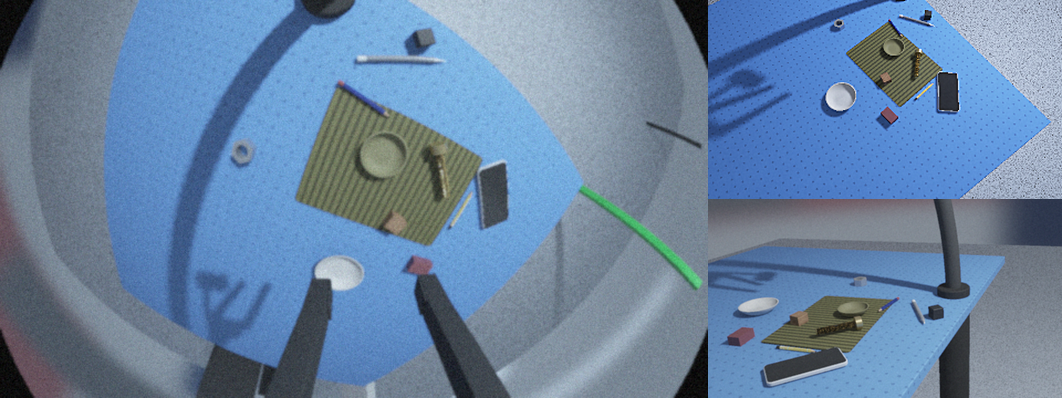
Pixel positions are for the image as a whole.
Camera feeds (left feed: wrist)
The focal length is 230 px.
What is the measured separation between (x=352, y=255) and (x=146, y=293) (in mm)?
823

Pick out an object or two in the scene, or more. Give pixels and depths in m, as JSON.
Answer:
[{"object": "cube", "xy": [423, 38], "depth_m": 0.288}, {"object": "pen", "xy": [397, 58], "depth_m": 0.318}, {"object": "pencil", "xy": [362, 97], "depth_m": 0.345}, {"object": "nut", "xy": [240, 154], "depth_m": 0.382}, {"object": "bowl", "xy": [384, 154], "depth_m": 0.391}, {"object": "bolt", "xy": [439, 150], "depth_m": 0.363}]

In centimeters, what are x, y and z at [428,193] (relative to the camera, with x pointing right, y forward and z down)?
(13.9, 42.9, -1.2)

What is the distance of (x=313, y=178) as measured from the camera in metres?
0.411

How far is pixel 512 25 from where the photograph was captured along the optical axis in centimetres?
89.0

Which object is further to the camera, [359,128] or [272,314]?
[272,314]

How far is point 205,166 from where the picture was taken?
39.5 centimetres

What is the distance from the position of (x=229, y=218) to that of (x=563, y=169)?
79.1 cm

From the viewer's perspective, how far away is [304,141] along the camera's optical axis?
0.384 meters

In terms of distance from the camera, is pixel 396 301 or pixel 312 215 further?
pixel 396 301

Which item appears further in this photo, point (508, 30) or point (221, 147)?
point (508, 30)

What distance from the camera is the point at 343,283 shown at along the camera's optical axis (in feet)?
1.689

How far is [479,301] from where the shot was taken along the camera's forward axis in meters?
0.593

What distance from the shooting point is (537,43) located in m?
0.919

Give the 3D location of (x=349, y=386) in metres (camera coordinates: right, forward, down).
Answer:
(-0.029, 1.364, 1.407)

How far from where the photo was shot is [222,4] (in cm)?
26.4

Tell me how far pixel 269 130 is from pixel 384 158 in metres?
0.205

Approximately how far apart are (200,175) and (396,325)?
2.119 feet
